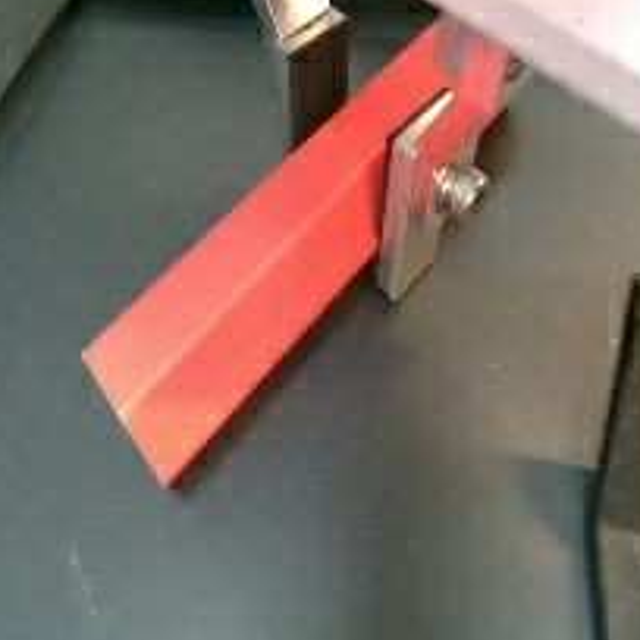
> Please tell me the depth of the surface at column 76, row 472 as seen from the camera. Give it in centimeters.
Maybe 13 centimeters.
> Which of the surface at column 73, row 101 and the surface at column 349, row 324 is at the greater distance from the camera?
That would be the surface at column 73, row 101.
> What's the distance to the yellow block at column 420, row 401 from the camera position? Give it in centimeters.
I don't see a yellow block.
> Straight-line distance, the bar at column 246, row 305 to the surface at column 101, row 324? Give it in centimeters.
5 centimeters
